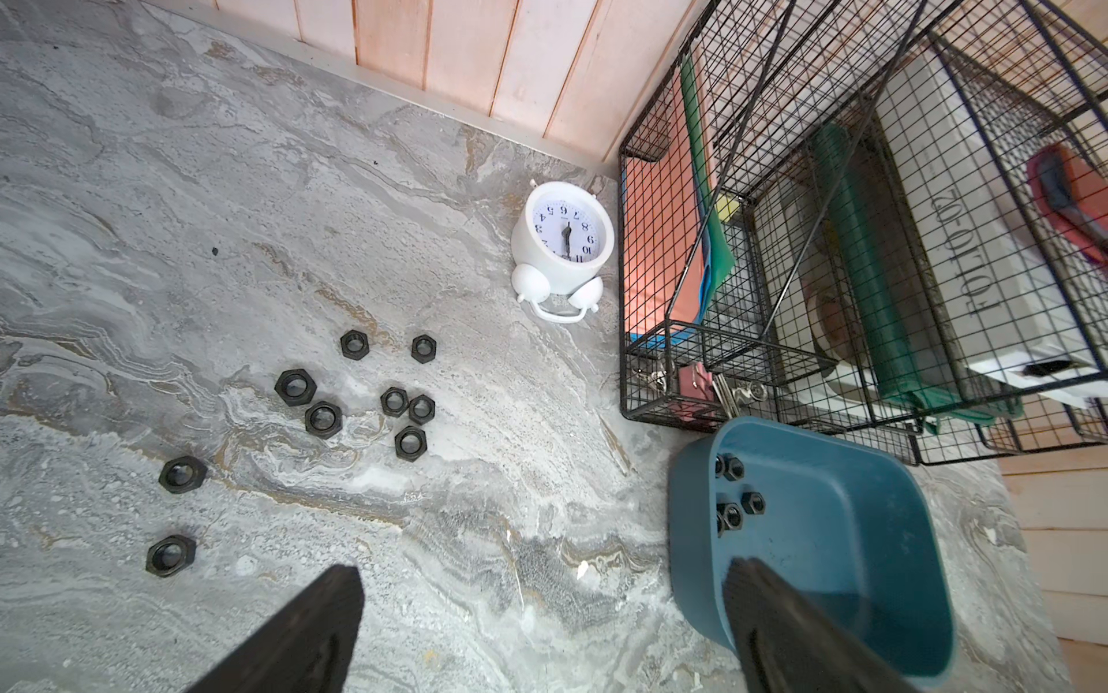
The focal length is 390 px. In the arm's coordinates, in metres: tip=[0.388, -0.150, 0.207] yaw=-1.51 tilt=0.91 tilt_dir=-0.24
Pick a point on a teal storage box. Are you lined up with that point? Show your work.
Teal storage box: pixel (844, 537)
Spot straight below the gripper: (445, 543)
Offset right in the image ≈ 0.380 m
Offset up in the image ≈ -0.003 m
Image right, in the arm's axes = (cos(yaw), sin(yaw)) = (cos(-1.51), sin(-1.51)) = (0.061, -0.998)
Image up, in the arm's axes = (-sin(yaw), cos(yaw)) = (0.998, 0.061)
Move = offset right × image right + offset up × image up = 0.380 × (0.061, -0.998) + (-0.003) × (0.998, 0.061) = (0.020, -0.379) m
Goal = tip + move = (0.388, -0.150) + (0.020, -0.379) = (0.408, -0.529) m
Length of the move = √(0.020² + (-0.379)²) = 0.380 m
Lined up (within 0.02 m)? 0.380 ≥ 0.02, so no
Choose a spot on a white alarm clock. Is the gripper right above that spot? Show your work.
White alarm clock: pixel (563, 237)
Spot straight below the gripper: (445, 543)
Offset right in the image ≈ 0.078 m
Offset up in the image ≈ 0.233 m
Image right, in the arm's axes = (cos(yaw), sin(yaw)) = (cos(-1.51), sin(-1.51)) = (0.061, -0.998)
Image up, in the arm's axes = (-sin(yaw), cos(yaw)) = (0.998, 0.061)
Move = offset right × image right + offset up × image up = 0.078 × (0.061, -0.998) + 0.233 × (0.998, 0.061) = (0.237, -0.064) m
Goal = tip + move = (0.388, -0.150) + (0.237, -0.064) = (0.625, -0.214) m
Length of the move = √(0.237² + (-0.064)²) = 0.245 m
Lined up (within 0.02 m)? 0.245 ≥ 0.02, so no
